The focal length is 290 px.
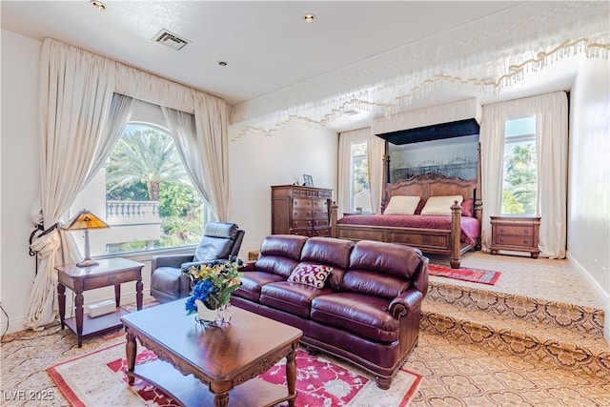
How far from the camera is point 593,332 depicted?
251 centimetres

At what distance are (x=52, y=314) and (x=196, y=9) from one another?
3.49m

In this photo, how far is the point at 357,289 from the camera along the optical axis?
108 inches

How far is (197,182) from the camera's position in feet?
14.7

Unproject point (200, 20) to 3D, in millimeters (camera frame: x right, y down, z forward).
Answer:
(-967, -1695, 2664)

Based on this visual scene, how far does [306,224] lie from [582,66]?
4.81 meters

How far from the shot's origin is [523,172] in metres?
5.32

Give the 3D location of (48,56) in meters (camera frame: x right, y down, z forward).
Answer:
(-2.71, -1.55, 3.03)

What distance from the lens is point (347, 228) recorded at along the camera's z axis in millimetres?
5062

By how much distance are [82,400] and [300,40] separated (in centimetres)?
352

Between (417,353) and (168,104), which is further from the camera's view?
(168,104)

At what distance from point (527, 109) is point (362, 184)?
365cm

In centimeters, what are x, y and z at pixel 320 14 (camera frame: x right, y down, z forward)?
(14, -169, 258)

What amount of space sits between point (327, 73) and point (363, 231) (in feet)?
8.30

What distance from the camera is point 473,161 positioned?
233 inches

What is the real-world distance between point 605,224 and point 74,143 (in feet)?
17.8

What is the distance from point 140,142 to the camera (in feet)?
13.3

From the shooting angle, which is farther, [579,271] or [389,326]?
[579,271]

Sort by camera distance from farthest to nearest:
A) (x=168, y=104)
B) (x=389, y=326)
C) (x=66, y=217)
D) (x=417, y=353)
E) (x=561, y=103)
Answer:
(x=561, y=103) → (x=168, y=104) → (x=66, y=217) → (x=417, y=353) → (x=389, y=326)

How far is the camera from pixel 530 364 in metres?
2.43

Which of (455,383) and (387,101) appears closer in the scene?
(455,383)

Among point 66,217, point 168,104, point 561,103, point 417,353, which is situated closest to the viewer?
point 417,353

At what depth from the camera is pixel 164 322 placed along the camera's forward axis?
2051 millimetres
